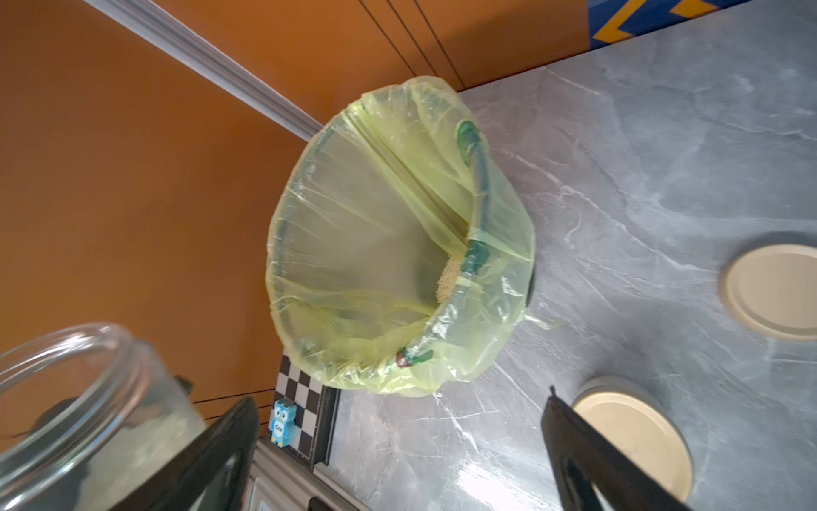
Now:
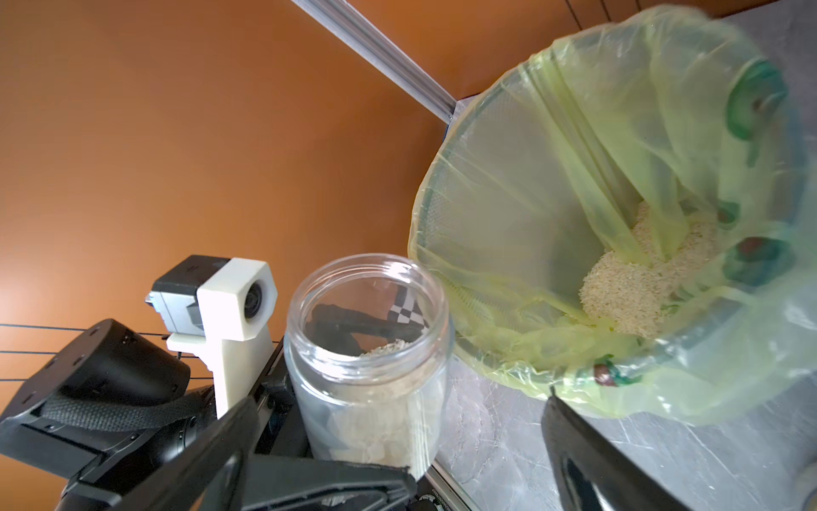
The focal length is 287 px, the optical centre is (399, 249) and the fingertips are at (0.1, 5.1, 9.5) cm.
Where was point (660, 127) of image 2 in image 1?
[446, 162]
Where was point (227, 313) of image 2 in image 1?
out of view
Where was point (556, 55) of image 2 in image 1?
[365, 106]
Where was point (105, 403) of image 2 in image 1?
out of view
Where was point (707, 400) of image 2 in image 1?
[474, 360]
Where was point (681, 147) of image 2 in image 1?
[463, 176]
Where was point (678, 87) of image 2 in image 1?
[435, 135]
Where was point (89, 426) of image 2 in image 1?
out of view
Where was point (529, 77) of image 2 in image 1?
[351, 121]
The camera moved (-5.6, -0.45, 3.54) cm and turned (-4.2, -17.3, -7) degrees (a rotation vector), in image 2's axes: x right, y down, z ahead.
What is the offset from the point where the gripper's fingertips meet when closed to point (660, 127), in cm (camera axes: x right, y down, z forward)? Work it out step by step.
In image 1: (446, 162)
Lens distortion: small
Corrected for the turn = (446, 162) rotated by (4.2, 17.3, 7) degrees = (559, 140)
Disparity in x = 559 − 660 = -101 px
Pixels from centre = 559 − 399 = 160 px
Depth = (focal length × move right − pixels from centre × move ahead) ÷ disparity = (287 × (-5.6) − 160 × 3.54) ÷ (-101) = (-1607.2 − 566.4) ÷ (-101) = -2173.6 ÷ (-101) = 21.5 cm
Right of the camera ≈ 19.6 cm
Down from the camera ≈ -8.6 cm
From the fingertips = (right, down, depth) − fingertips = (19.6, -8.6, 21.5) − (0.1, 5.1, 9.5) = (19.5, -13.7, 12.0) cm
If I closed now, would that point be between the fingertips? no
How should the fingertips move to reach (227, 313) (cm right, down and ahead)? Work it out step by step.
In image 1: out of view, so can't triangulate
Depth by eye ≈ 13.8 cm
Right of the camera ≈ -8.3 cm
Down from the camera ≈ 2.9 cm
From the fingertips = (right, down, depth) − fingertips = (-8.3, 2.9, 13.8) − (0.1, 5.1, 9.5) = (-8.4, -2.2, 4.3) cm
If I closed now, would that point be between the fingertips? no
